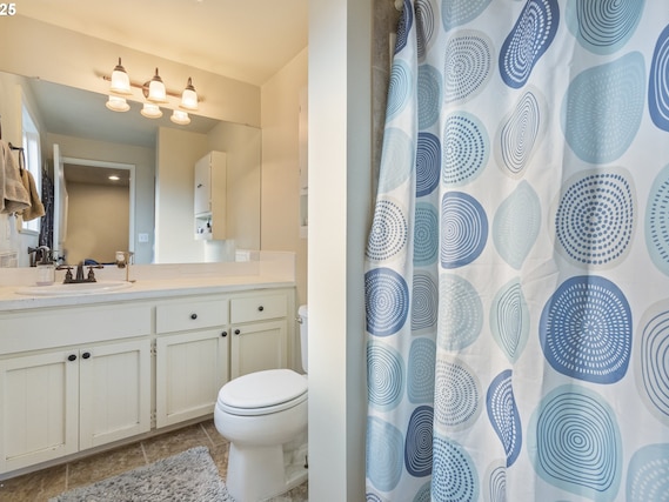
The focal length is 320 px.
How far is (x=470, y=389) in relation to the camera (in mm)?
789

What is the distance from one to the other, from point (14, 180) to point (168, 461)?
1.56 meters

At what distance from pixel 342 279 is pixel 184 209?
1.87 metres

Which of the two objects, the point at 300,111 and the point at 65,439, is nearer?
the point at 65,439

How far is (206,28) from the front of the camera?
196 cm

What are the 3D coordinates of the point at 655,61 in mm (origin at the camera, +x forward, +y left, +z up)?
(527, -534, 315)

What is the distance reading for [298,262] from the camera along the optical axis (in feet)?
7.23

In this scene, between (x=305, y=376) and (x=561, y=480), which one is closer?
(x=561, y=480)

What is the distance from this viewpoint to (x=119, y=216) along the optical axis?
2160mm

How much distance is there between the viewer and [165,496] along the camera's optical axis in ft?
4.62

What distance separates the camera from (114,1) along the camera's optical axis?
1.74 m

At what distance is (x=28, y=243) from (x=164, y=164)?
910mm

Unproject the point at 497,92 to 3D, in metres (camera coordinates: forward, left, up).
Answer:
(0.77, -0.40, 0.38)

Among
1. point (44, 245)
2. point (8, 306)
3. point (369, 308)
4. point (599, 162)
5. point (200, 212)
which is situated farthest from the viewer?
point (200, 212)

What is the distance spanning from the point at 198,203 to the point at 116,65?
98 cm

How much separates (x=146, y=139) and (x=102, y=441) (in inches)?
72.5

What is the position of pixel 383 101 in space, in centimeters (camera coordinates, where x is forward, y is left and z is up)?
(100, -15, 46)

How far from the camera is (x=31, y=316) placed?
1.46 meters

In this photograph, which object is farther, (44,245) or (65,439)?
(44,245)

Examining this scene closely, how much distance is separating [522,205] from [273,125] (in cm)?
215

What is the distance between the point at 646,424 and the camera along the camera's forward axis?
53 cm

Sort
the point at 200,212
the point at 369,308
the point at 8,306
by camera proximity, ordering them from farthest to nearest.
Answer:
the point at 200,212, the point at 8,306, the point at 369,308

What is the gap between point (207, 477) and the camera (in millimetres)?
1527
